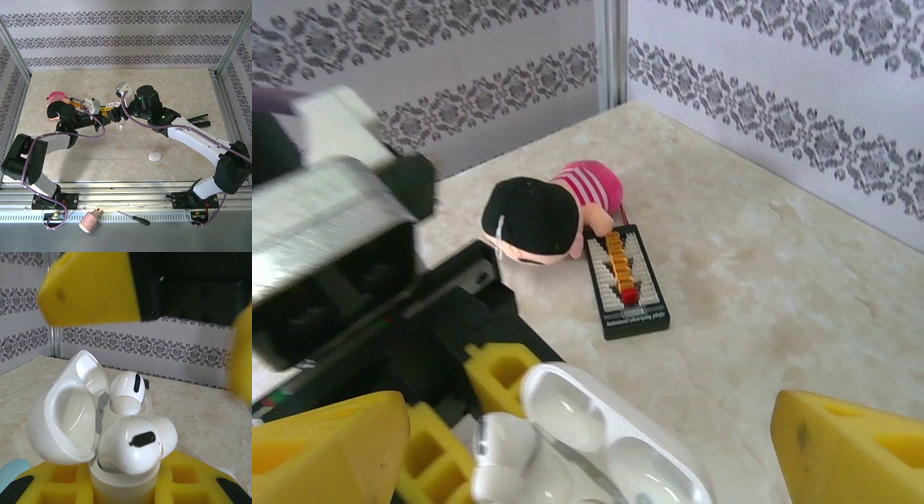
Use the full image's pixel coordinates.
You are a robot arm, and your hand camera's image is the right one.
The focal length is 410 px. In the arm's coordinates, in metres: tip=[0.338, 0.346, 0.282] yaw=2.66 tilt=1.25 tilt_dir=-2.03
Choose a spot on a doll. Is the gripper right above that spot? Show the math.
Doll: pixel (551, 216)
Where the gripper would land: (596, 447)
Offset right in the image ≈ -0.048 m
Offset up in the image ≈ 0.293 m
Image right, in the arm's axes = (cos(yaw), sin(yaw)) = (cos(2.66), sin(2.66)) = (-0.886, 0.463)
Image up, in the arm's axes = (-sin(yaw), cos(yaw)) = (-0.463, -0.886)
Move = offset right · image right + offset up · image up = -0.048 · (-0.886, 0.463) + 0.293 · (-0.463, -0.886) = (-0.093, -0.282) m
Goal = tip + move = (0.338, 0.346) + (-0.093, -0.282) = (0.245, 0.064) m
Distance to move = √((-0.093)² + (-0.282)²) = 0.297 m
Lined up (within 0.02 m)? 0.297 ≥ 0.02, so no
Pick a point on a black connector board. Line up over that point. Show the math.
Black connector board: pixel (627, 282)
Where the gripper would land: (596, 447)
Offset right in the image ≈ 0.026 m
Offset up in the image ≈ 0.250 m
Image right, in the arm's axes = (cos(yaw), sin(yaw)) = (cos(2.66), sin(2.66)) = (-0.886, 0.463)
Image up, in the arm's axes = (-sin(yaw), cos(yaw)) = (-0.463, -0.886)
Move = offset right · image right + offset up · image up = 0.026 · (-0.886, 0.463) + 0.250 · (-0.463, -0.886) = (-0.139, -0.209) m
Goal = tip + move = (0.338, 0.346) + (-0.139, -0.209) = (0.199, 0.137) m
Distance to move = √((-0.139)² + (-0.209)²) = 0.251 m
Lined up already (within 0.02 m)? 0.251 ≥ 0.02, so no
